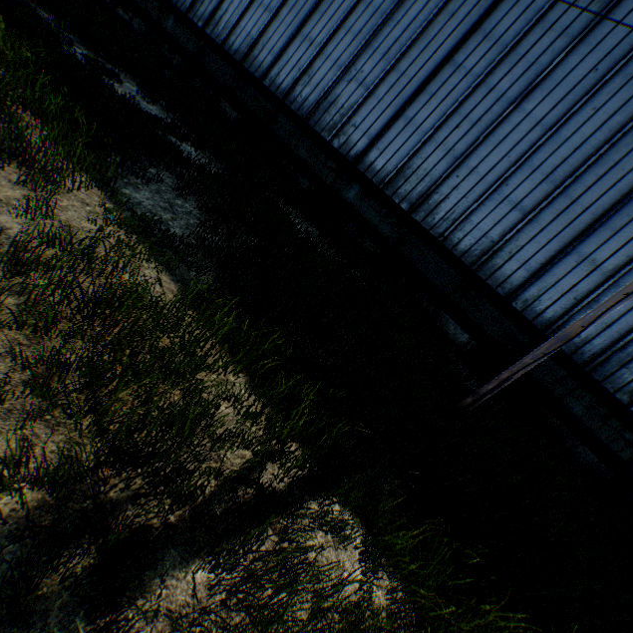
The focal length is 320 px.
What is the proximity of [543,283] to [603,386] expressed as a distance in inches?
133

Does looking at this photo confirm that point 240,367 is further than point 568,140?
No

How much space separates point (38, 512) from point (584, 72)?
15101 mm

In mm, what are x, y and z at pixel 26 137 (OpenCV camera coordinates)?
(-3897, -2408, 4296)

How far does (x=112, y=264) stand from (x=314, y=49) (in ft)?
44.3

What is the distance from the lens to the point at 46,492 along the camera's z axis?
2.07 metres

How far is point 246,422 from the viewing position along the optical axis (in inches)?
136

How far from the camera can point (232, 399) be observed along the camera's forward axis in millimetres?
3560

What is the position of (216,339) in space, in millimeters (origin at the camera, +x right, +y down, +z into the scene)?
(-1245, 288, 3984)

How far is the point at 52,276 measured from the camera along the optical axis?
304cm

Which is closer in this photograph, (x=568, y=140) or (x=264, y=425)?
(x=264, y=425)

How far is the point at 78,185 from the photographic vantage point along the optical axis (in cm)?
458

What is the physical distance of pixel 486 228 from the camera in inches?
410

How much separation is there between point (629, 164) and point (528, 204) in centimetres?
264

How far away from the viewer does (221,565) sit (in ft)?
7.34

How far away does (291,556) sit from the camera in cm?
249

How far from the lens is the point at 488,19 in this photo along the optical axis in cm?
1054

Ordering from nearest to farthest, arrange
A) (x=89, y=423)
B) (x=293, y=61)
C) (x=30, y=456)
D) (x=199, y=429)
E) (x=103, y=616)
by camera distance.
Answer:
(x=103, y=616) < (x=30, y=456) < (x=89, y=423) < (x=199, y=429) < (x=293, y=61)

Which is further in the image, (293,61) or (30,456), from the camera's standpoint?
(293,61)

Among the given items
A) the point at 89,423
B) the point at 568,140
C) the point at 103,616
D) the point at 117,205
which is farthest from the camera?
the point at 568,140

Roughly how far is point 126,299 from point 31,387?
3.81 feet

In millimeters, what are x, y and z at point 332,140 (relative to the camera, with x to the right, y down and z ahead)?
(612, -6782, 12287)

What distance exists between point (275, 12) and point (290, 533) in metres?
17.8
